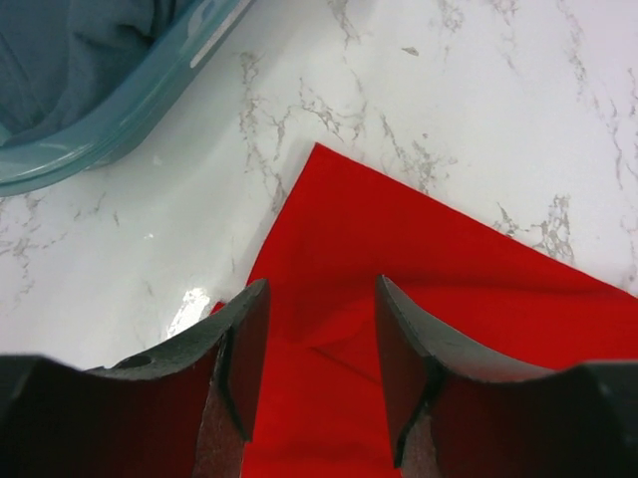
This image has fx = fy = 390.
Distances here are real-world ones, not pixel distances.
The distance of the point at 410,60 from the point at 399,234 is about 4.9 inches.
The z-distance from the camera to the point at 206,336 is 3.6 inches.
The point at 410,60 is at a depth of 10.7 inches.
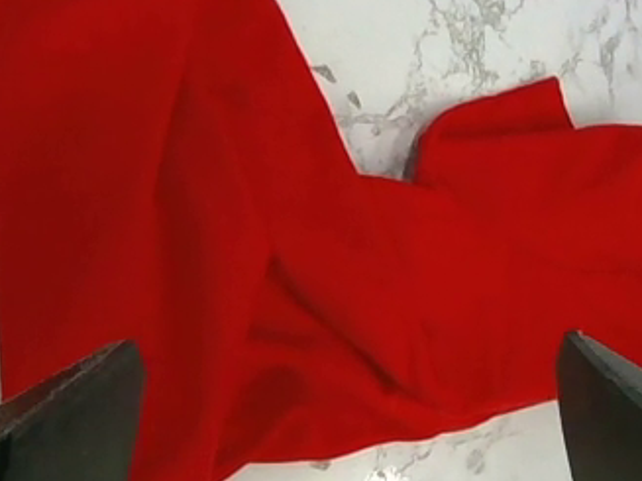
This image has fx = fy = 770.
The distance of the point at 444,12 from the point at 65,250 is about 9.4 inches.
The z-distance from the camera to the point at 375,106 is 15.1 inches.
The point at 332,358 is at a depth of 13.3 inches.
